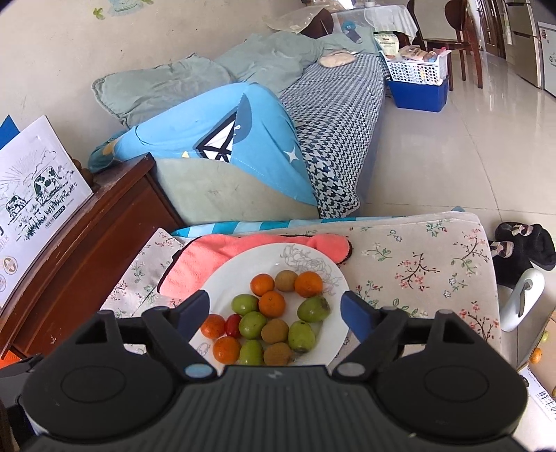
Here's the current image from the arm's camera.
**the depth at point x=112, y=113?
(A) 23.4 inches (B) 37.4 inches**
A

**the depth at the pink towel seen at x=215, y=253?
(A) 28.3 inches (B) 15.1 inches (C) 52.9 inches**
B

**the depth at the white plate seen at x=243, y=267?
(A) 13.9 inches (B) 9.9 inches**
A

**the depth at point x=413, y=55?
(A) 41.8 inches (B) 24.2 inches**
A

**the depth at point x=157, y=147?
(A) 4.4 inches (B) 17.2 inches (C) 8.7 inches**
B

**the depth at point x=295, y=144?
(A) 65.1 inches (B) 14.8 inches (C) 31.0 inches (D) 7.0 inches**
B

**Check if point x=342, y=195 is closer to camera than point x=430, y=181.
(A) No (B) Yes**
B

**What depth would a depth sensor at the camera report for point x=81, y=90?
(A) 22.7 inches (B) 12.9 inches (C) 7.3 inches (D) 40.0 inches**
A

